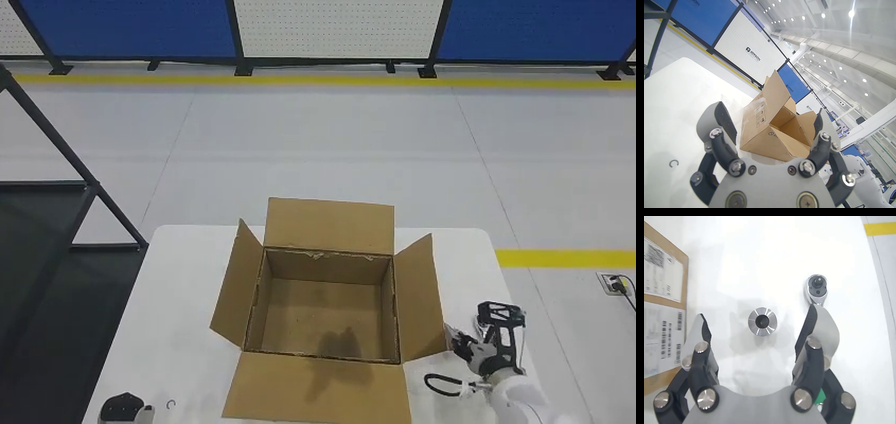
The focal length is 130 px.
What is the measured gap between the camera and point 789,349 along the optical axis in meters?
0.23

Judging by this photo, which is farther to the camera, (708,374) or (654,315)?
(654,315)

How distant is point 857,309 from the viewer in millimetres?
219

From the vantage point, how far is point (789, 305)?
0.748 feet

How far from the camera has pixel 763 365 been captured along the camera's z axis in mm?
230

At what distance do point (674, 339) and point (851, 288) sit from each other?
1.024 feet

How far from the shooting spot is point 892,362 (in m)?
0.21

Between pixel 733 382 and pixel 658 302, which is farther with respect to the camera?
pixel 733 382

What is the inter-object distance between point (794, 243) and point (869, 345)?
0.690 feet

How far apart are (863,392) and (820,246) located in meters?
0.25

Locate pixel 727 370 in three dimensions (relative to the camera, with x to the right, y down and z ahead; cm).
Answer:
(-7.6, 9.0, 23.4)

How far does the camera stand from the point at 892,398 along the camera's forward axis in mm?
213

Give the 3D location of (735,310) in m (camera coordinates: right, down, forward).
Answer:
(-0.065, -0.015, 0.235)

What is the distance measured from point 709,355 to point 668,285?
7.43 inches

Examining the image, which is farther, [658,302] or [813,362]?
[658,302]

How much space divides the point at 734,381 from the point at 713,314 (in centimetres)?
12.4

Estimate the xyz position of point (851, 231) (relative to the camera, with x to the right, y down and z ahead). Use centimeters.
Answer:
(14.9, -15.8, 22.2)

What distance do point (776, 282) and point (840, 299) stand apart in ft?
0.36

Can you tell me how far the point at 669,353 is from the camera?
204 millimetres

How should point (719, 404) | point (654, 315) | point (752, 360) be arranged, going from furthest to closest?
point (752, 360), point (654, 315), point (719, 404)

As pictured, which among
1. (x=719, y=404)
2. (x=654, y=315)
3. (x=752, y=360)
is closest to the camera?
(x=719, y=404)

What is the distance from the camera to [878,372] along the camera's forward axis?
0.21m

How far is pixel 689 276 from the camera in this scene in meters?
0.24
